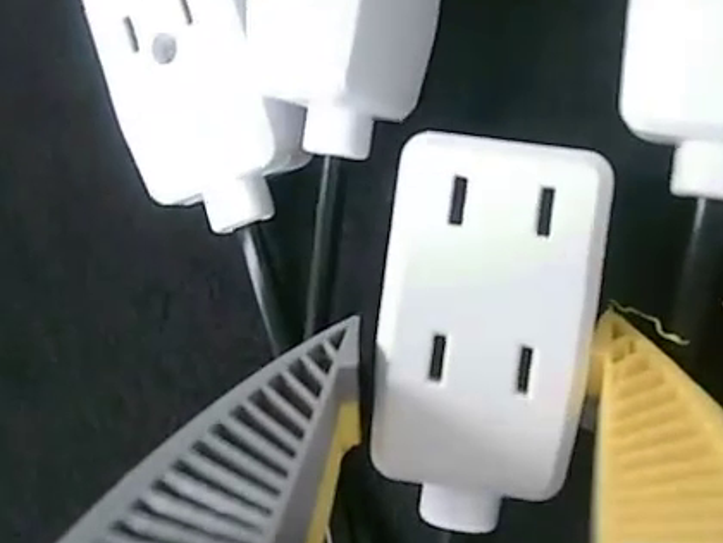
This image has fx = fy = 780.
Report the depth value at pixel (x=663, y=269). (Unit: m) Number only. 0.120
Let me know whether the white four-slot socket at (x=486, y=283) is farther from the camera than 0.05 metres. Yes.
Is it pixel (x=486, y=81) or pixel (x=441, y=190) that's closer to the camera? pixel (x=441, y=190)
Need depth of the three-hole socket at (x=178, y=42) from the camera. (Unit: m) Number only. 0.134
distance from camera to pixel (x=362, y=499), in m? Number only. 0.141
